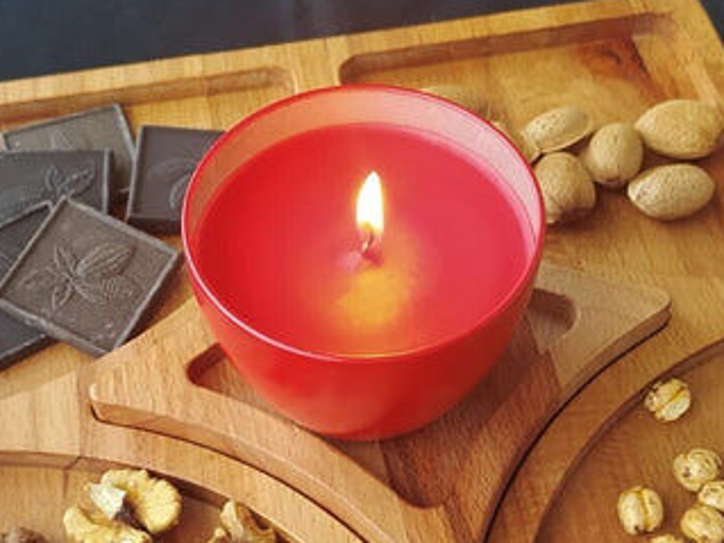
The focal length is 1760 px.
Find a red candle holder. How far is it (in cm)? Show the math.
Pixel: (355, 276)
Endpoints: (187, 248), (536, 262)
Size in pixels = sqrt((536 - 187)**2 + (262 - 248)**2) = 349 px
Actual size ~ 8.6 cm
Depth = focal length * actual size / size in pixels = 1760 * 8.6 / 349 = 43.4 cm
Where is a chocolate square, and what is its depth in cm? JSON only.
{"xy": [87, 278], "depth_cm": 49.5}
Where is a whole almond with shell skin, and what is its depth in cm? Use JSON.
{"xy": [682, 128], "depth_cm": 51.9}
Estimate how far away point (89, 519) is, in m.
0.457
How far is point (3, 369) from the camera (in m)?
0.488
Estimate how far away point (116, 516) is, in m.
0.457
